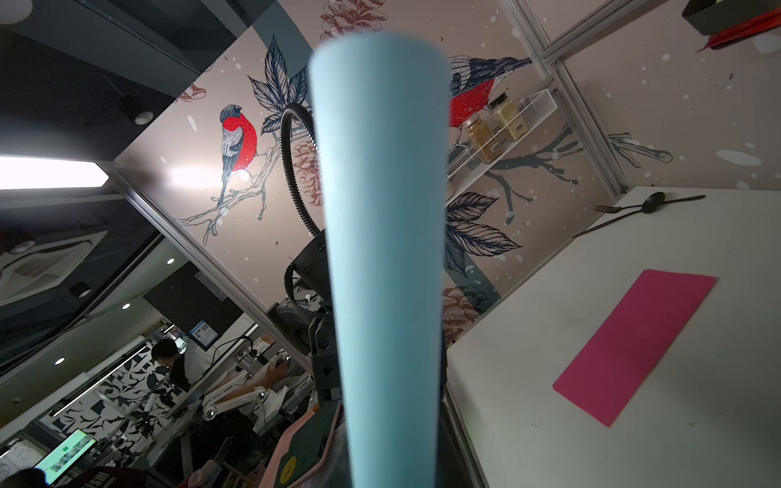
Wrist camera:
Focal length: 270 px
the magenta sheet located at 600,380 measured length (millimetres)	296
